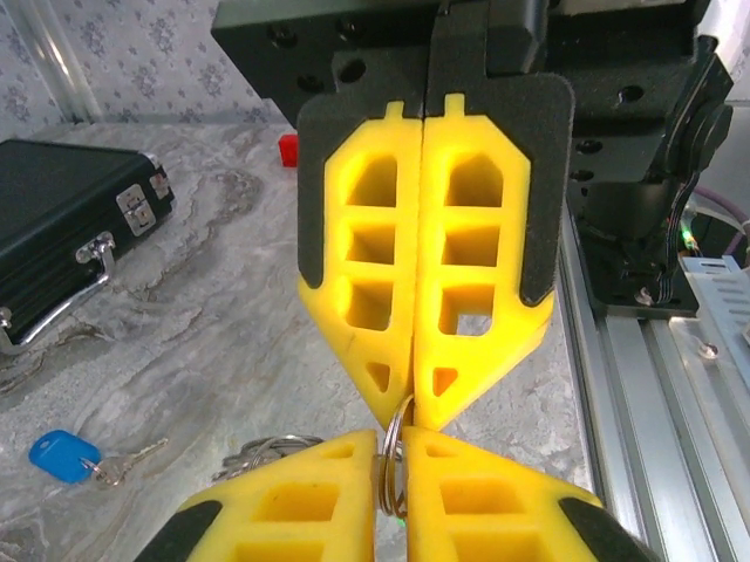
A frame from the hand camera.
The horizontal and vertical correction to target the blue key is 0.187 m to the left and 0.131 m down.
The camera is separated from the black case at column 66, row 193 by 0.370 m.
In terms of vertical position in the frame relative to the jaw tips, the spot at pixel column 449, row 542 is further down.
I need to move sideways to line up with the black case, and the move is 0.260 m to the left.
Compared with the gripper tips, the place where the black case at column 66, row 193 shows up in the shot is higher.
